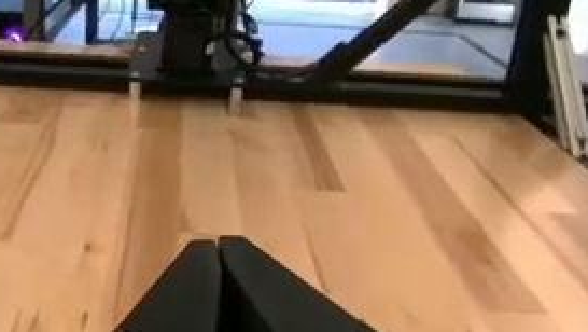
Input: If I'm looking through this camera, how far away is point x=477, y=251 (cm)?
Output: 51.6 cm
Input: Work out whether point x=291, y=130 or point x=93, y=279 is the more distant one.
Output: Point x=291, y=130
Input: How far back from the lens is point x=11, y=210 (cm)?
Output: 47.3 cm
